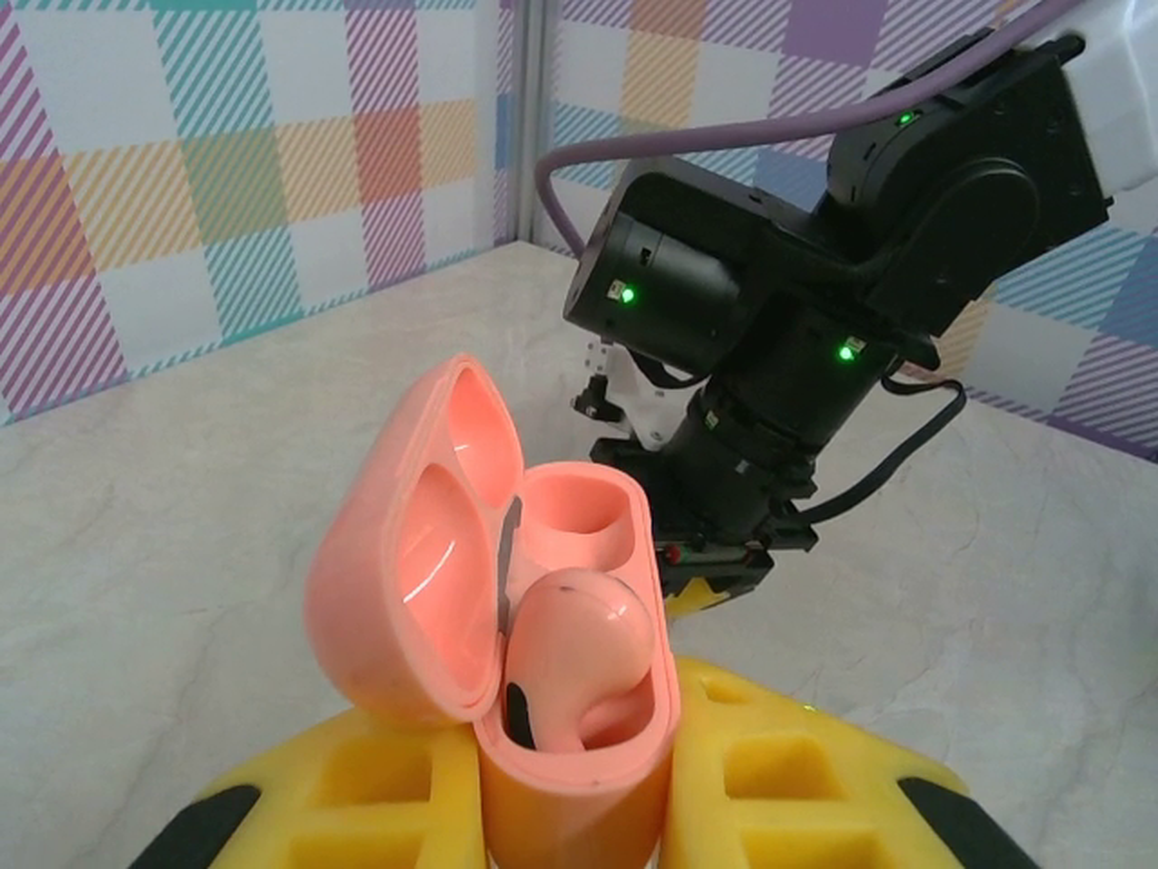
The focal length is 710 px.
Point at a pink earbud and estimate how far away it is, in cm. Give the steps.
Location: (581, 647)
Edge pixels: (507, 648), (645, 676)
Apparent size = √((645 - 507)² + (676 - 648)²) = 141 px
True size ≈ 1.4 cm
Distance from the camera = focal length · true size / apparent size = 710 · 1.4 / 141 = 7.0 cm
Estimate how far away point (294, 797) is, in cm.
5.9
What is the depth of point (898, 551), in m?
0.474
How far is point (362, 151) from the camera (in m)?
0.707
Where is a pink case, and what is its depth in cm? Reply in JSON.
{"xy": [388, 623], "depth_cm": 5.6}
